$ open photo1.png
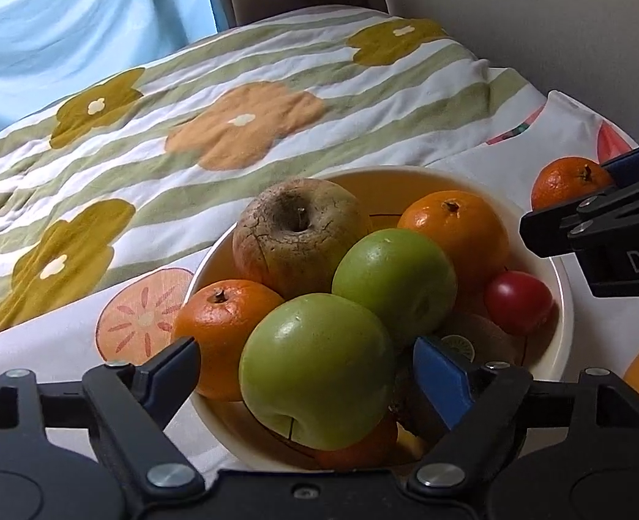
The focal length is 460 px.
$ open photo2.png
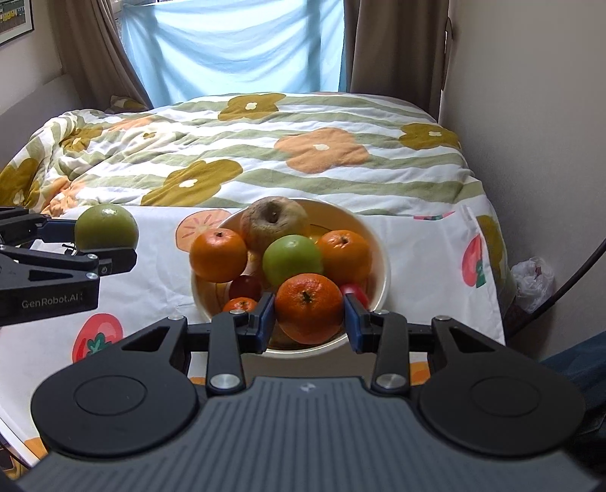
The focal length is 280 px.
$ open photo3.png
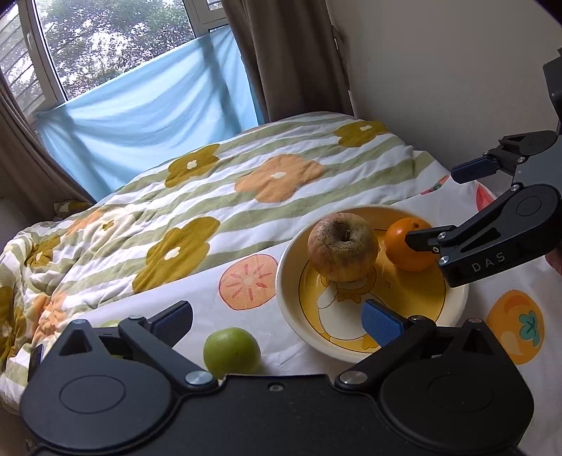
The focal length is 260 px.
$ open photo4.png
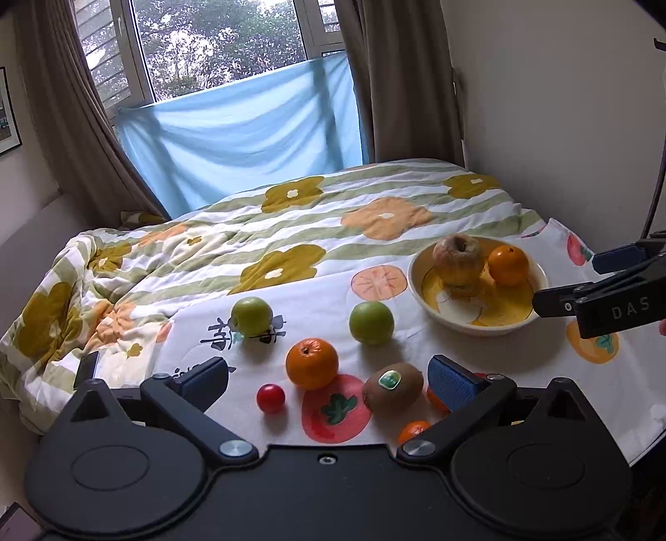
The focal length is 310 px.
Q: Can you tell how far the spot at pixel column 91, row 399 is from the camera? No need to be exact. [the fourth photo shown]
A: ~73 mm
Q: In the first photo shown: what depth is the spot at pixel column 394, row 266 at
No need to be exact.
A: ~180 mm
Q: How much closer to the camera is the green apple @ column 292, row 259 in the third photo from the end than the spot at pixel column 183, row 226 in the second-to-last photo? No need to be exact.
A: 531 mm
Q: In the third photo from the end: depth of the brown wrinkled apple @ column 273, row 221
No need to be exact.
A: ~282 mm
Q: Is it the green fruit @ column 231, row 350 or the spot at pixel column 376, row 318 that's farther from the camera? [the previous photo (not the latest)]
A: the green fruit @ column 231, row 350
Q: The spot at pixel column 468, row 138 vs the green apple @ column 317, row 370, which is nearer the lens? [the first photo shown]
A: the green apple @ column 317, row 370
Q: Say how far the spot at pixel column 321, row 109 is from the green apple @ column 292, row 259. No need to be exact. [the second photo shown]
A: ~960 mm
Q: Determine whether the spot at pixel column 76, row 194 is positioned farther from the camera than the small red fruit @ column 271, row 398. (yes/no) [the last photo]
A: yes
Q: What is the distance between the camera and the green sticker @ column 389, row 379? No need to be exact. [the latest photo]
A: ~282 mm
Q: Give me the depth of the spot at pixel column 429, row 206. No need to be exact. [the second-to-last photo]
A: ~332 mm
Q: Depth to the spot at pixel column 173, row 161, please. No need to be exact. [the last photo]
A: ~1468 mm
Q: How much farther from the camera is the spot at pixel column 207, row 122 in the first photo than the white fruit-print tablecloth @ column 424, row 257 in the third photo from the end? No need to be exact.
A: 493 mm
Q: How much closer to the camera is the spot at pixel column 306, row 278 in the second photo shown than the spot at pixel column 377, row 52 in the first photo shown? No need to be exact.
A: 740 mm
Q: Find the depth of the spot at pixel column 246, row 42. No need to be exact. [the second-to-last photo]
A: ~1062 mm
